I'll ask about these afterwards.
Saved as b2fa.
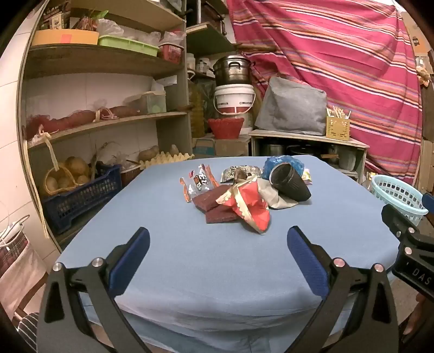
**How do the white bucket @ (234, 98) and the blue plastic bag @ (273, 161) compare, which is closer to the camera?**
blue plastic bag

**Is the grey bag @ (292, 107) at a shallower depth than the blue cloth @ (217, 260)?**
No

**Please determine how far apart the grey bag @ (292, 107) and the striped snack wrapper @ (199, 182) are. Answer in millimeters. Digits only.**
850

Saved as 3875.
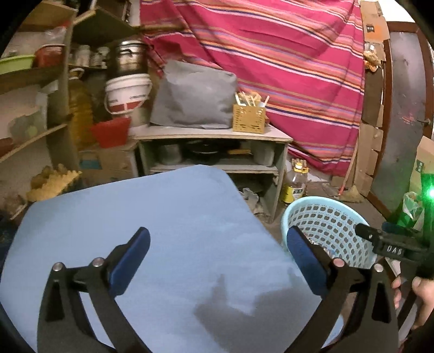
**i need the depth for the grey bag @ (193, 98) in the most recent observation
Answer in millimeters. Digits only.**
754

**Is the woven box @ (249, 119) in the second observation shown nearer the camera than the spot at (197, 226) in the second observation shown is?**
No

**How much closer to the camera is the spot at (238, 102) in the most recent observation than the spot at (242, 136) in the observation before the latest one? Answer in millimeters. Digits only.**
289

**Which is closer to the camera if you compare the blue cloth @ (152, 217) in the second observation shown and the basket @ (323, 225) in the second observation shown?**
blue cloth

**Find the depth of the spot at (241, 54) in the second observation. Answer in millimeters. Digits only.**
834

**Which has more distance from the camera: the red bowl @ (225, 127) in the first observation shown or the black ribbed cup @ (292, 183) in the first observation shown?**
red bowl

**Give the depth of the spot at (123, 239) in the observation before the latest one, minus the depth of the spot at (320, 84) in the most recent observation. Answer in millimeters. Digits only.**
-669

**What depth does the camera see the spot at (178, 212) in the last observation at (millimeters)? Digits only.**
365

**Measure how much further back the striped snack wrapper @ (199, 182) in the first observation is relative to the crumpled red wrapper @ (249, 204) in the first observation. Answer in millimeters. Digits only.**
114

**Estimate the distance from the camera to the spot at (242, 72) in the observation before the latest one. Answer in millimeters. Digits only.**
1008

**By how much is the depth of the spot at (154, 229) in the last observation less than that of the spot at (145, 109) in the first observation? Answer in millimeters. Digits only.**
410

